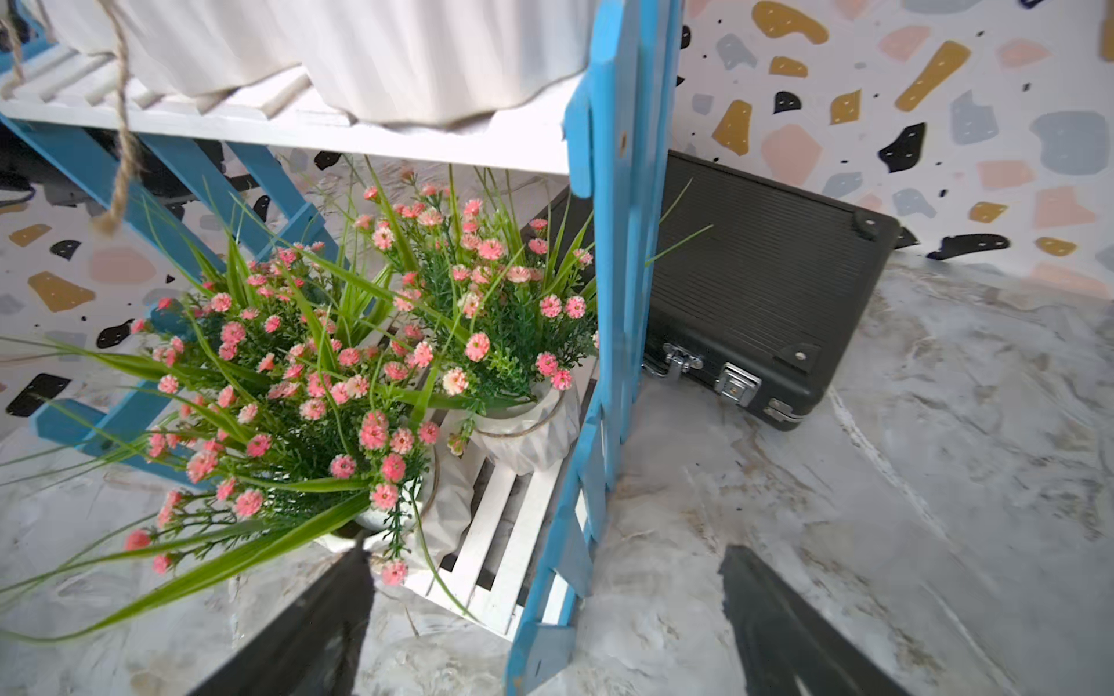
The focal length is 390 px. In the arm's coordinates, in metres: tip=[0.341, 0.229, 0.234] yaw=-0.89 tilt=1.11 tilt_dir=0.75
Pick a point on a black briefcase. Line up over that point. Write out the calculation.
Black briefcase: at (766, 289)
Going straight down, the gripper lands at: (598, 627)
Gap right in the image ≈ 0.156 m
Gap up in the image ≈ 0.211 m
Image right, in the arm's axes = (cos(yaw), sin(yaw)) = (cos(-0.89), sin(-0.89)) = (0.629, -0.777)
Image up, in the arm's axes = (-sin(yaw), cos(yaw)) = (0.777, 0.629)
Move = gap right · image right + gap up · image up = 0.156 · (0.629, -0.777) + 0.211 · (0.777, 0.629) = (0.262, 0.012) m
Goal = tip + move = (0.341, 0.229) + (0.262, 0.012) = (0.603, 0.241) m
Length of the move = √(0.262² + 0.012²) = 0.262 m
Lined up before moving (within 0.02 m)? 0.262 ≥ 0.02, so no
